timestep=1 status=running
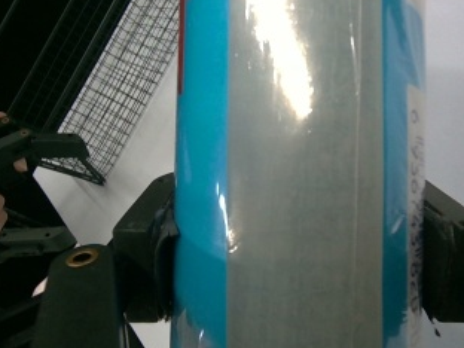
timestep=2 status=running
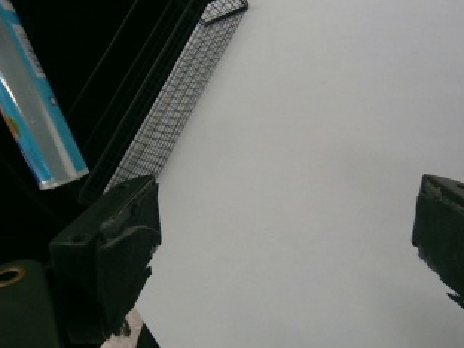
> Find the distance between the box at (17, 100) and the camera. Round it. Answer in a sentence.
Looking through the camera, the box at (17, 100) is about 37 centimeters away.
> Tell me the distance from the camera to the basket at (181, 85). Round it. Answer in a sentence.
The camera sees the basket at (181, 85) at a depth of 54 centimeters.
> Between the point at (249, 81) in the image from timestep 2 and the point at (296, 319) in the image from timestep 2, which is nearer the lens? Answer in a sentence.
In the comparison between the point at (296, 319) in the image from timestep 2 and the point at (249, 81) in the image from timestep 2, the closer to the camera is the point at (296, 319) in the image from timestep 2.
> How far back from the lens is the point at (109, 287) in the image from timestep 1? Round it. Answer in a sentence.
The estimated depth of the point at (109, 287) in the image from timestep 1 from the camera is 6 centimeters.
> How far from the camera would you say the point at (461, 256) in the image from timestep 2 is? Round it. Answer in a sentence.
The point at (461, 256) in the image from timestep 2 is at a depth of 7 centimeters.
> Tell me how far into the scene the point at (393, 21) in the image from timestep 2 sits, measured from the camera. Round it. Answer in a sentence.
The point at (393, 21) in the image from timestep 2 lies at roughly 26 centimeters from the camera.
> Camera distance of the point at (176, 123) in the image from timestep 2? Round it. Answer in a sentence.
The point at (176, 123) in the image from timestep 2 appears at a camera distance of 49 centimeters.
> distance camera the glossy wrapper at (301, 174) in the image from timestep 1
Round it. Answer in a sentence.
In camera coordinates, the glossy wrapper at (301, 174) in the image from timestep 1 has a depth of 5 centimeters.
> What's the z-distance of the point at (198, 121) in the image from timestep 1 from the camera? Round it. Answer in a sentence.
The camera sees the point at (198, 121) in the image from timestep 1 at a depth of 6 centimeters.
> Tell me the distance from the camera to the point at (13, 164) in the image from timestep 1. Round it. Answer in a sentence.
The camera sees the point at (13, 164) in the image from timestep 1 at a depth of 28 centimeters.
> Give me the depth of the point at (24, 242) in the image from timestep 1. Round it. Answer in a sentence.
The distance between the lens and the point at (24, 242) in the image from timestep 1 is 24 centimeters.
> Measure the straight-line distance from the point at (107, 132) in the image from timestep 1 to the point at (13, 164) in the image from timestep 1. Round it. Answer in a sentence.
As the crow flies, the point at (107, 132) in the image from timestep 1 to the point at (13, 164) in the image from timestep 1 is 13 centimeters.
